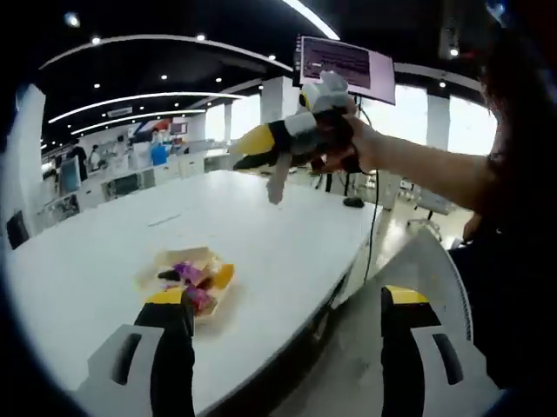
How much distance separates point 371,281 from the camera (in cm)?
33.8

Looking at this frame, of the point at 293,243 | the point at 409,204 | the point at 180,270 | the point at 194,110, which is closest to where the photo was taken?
the point at 180,270

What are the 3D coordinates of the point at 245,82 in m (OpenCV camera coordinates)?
(-1.214, -3.869, 4.485)

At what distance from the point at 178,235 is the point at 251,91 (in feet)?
20.96

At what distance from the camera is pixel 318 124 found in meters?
0.19

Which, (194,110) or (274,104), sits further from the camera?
(194,110)

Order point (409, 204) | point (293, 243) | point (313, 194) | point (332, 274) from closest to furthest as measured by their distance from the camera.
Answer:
1. point (332, 274)
2. point (293, 243)
3. point (313, 194)
4. point (409, 204)

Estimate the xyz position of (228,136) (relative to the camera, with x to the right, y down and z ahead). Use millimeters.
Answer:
(-2176, -2803, 6325)

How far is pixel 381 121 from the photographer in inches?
148.05

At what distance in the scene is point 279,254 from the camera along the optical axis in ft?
1.41

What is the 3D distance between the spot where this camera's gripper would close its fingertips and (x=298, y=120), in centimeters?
16.2

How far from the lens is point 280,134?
185mm

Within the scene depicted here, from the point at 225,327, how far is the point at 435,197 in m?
2.73

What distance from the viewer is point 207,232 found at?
0.51 meters

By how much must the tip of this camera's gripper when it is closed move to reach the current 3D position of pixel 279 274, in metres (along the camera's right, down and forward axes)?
(-0.010, 0.080, 0.242)

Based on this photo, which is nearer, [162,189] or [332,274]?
[332,274]

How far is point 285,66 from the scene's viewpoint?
10.357 feet

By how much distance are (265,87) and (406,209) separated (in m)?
4.39

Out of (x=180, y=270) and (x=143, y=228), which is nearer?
(x=180, y=270)

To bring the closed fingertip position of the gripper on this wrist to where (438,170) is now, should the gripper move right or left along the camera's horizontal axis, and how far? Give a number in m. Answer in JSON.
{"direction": "right", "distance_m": 0.192}

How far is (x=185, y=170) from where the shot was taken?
2287mm

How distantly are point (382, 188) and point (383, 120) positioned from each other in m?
2.51

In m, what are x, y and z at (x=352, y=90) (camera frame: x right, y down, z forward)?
(0.342, -0.624, 0.762)

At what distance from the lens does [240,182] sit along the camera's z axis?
3.319 ft

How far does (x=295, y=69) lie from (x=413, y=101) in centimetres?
438.4

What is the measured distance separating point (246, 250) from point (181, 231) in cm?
23.8

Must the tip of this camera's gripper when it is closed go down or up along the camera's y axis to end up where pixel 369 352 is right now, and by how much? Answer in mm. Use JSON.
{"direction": "down", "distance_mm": 147}
